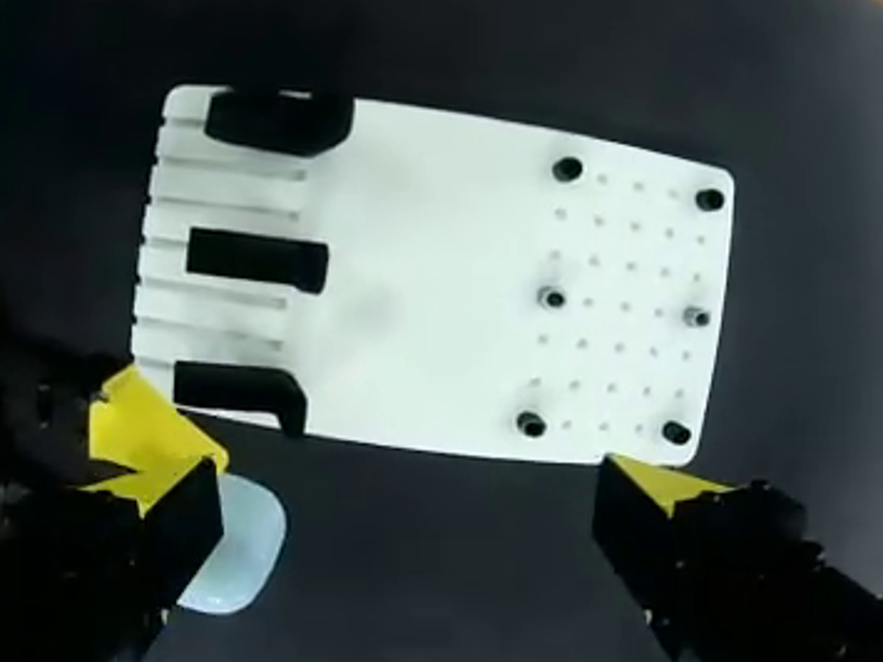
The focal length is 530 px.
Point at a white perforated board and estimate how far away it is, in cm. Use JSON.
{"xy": [431, 344], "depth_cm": 24.0}
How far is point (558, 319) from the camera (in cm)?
24.2
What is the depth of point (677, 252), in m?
0.243
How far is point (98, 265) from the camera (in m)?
0.239
